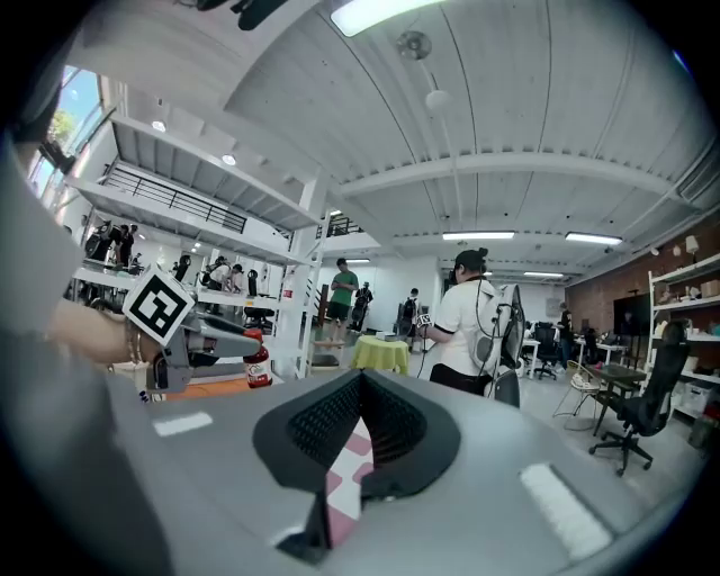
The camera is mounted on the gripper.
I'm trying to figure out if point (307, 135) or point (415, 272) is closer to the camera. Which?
point (307, 135)
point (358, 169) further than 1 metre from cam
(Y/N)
Y
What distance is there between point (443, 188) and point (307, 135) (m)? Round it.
1.9 metres
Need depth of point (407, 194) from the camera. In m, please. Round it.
2.4 metres
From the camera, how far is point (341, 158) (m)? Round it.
1.8 metres
